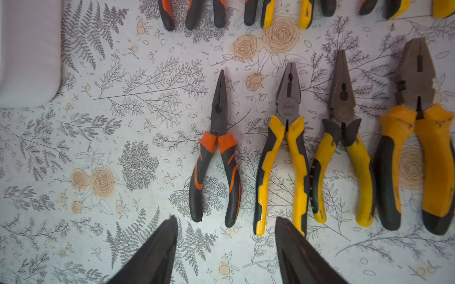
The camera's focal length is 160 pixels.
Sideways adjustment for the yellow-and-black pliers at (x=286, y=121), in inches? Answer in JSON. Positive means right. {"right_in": 2.5}
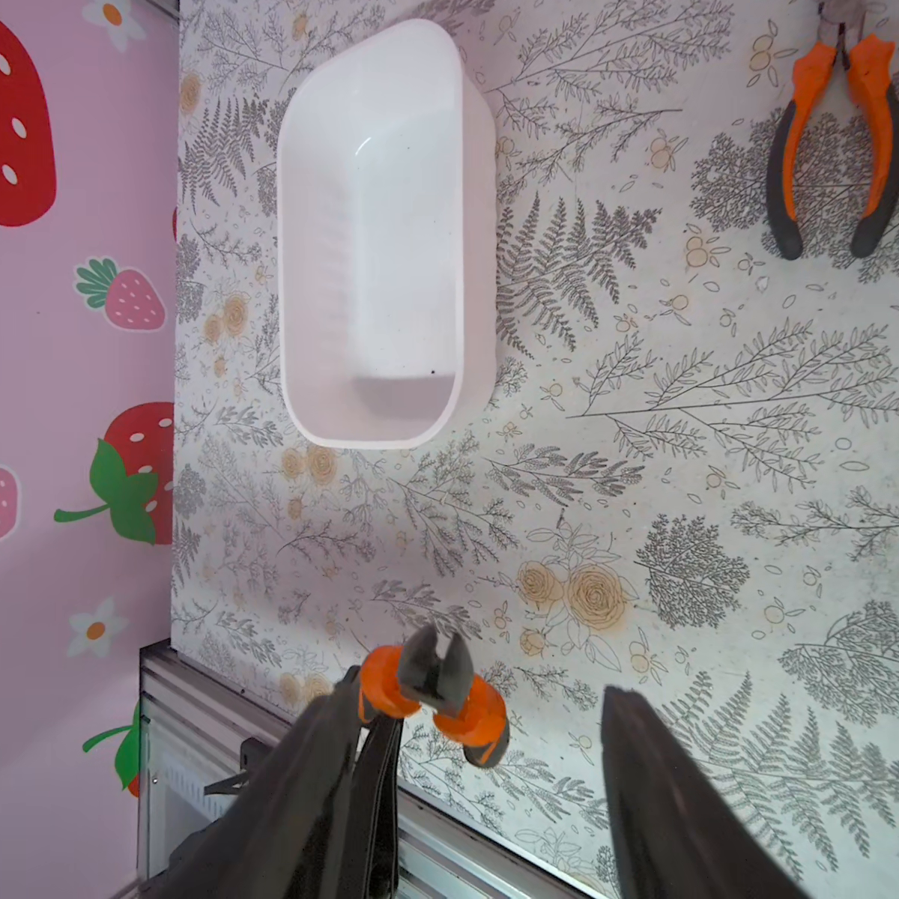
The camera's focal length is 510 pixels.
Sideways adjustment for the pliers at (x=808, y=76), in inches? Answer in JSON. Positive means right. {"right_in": 6.3}
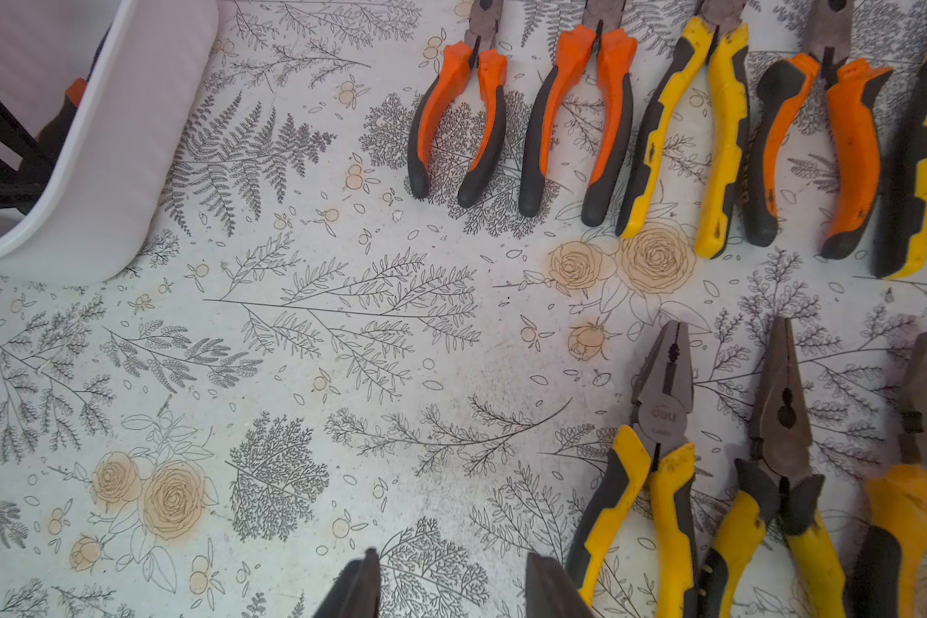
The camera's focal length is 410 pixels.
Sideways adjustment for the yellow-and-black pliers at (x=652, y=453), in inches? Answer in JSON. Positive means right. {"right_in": 3.6}
